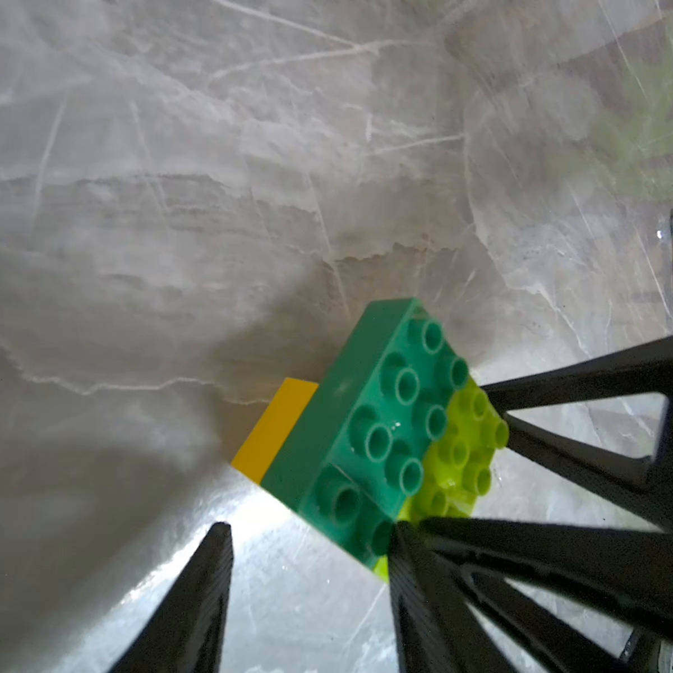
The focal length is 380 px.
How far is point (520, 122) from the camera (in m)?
0.22
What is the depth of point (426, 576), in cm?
7.5
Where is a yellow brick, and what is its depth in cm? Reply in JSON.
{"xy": [274, 430], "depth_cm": 11.4}
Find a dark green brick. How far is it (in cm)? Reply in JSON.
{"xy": [378, 430], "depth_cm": 9.8}
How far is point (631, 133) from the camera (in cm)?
31.8
